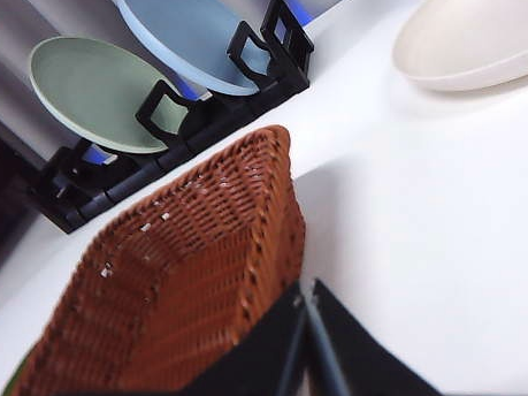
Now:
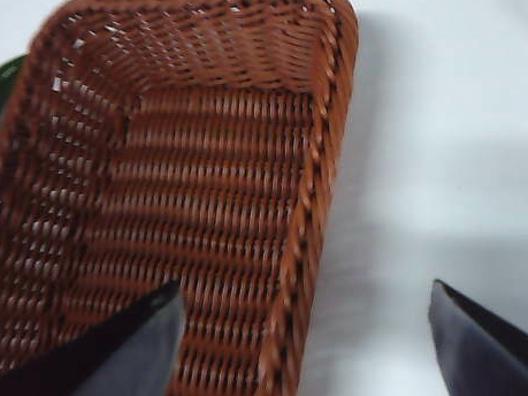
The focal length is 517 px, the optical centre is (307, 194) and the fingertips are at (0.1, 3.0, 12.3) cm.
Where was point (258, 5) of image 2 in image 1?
[230, 157]
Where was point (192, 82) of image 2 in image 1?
[203, 247]
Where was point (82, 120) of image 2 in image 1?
[121, 294]
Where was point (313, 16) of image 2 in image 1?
[263, 145]
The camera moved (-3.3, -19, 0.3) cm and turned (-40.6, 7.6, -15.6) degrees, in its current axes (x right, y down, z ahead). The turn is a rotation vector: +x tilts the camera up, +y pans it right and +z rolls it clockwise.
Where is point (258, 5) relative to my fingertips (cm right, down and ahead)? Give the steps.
Same point in image 1: (230, 157)
Lens distortion: small
Without the rotation = (230, 157) rotated by (40.6, -7.6, 15.6) degrees = (193, -371)
Parallax in y = -371 - 5 = -376 px
Pixels from centre = -371 - 194 = -565 px
Depth = (focal length × move down - pixels from centre × move ahead) / parallax = (517 × (-19) - (-565) × 0.3) / (-376) = (-9823 - (-169.5)) / (-376) = -9653.5 / (-376) = 25.7 cm
Right of the camera = (x - centre x) × depth / focal length = (258 - 307) × 25.7 / 517 = -2.4 cm
Down from the camera = (y - centre y) × depth / focal length = (5 - 194) × 25.7 / 517 = -9.4 cm
Offset = (right, down, depth) - fingertips = (-2.4, -9.4, 25.7) - (0.1, 3.0, 12.3) = (-2.5, -12.4, 13.4) cm
If I closed now, would that point be between the fingertips? no
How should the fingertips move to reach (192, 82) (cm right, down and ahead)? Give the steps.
Same point in image 1: (203, 247)
Lens distortion: small
Without the rotation = (203, 247) rotated by (40.6, -7.6, 15.6) degrees = (140, -223)
Parallax in y = -223 - 82 = -305 px
Pixels from centre = -223 - 194 = -417 px
Depth = (focal length × move down - pixels from centre × move ahead) / parallax = (517 × (-19) - (-417) × 0.3) / (-305) = (-9823 - (-125.1)) / (-305) = -9697.9 / (-305) = 31.8 cm
Right of the camera = (x - centre x) × depth / focal length = (192 - 307) × 31.8 / 517 = -7.1 cm
Down from the camera = (y - centre y) × depth / focal length = (82 - 194) × 31.8 / 517 = -6.9 cm
Offset = (right, down, depth) - fingertips = (-7.1, -6.9, 31.8) - (0.1, 3.0, 12.3) = (-7.2, -9.9, 19.5) cm
If I closed now, would that point be between the fingertips? no
